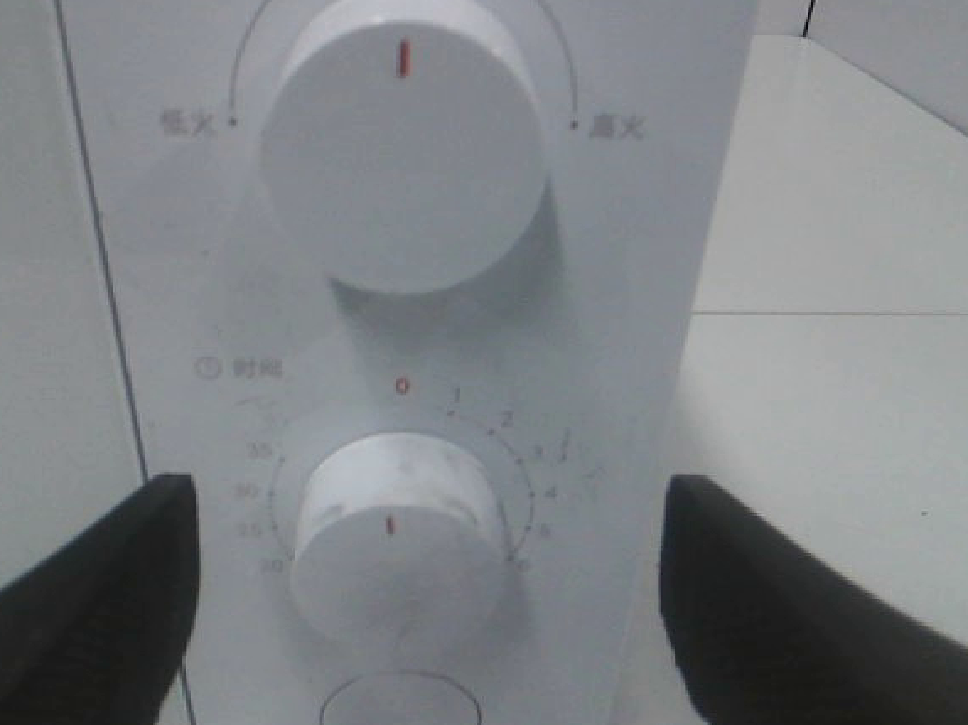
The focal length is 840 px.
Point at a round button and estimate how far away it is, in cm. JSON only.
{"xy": [405, 159], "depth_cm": 10.7}
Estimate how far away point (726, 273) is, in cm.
49.0
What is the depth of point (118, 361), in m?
0.142
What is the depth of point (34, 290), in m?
0.135
